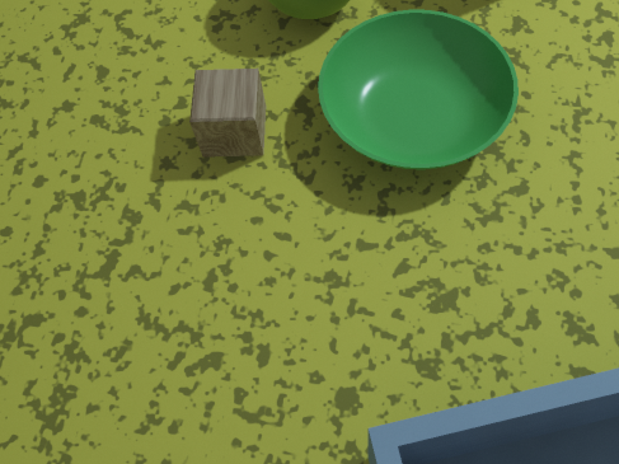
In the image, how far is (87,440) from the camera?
0.396 metres

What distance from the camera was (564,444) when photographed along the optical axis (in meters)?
0.371

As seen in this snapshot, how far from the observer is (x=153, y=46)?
532 millimetres

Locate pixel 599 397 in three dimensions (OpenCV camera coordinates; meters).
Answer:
(0.133, 0.076, 0.311)

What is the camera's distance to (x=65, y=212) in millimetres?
468

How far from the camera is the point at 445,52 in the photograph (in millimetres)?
492

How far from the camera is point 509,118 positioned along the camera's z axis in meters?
0.439

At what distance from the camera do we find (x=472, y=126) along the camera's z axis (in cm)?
46.8

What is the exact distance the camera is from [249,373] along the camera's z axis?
1.335 feet

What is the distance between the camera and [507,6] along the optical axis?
1.726 ft

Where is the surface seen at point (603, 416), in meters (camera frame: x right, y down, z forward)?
(0.158, 0.099, 0.364)

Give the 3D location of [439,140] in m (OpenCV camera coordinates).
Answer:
(0.088, -0.062, 0.469)
